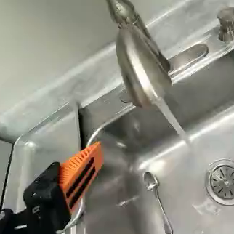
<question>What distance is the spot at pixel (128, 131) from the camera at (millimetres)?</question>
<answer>approx. 490 mm</answer>
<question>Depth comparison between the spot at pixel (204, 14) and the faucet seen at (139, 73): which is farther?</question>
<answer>the spot at pixel (204, 14)</answer>
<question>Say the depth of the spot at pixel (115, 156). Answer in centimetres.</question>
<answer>approx. 50.6 cm</answer>
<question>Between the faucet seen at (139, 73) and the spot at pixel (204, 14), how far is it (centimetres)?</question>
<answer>approx. 36.7 cm</answer>
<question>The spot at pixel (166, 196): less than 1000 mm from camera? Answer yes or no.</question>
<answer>yes</answer>
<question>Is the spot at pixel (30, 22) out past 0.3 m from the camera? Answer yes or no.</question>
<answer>yes</answer>
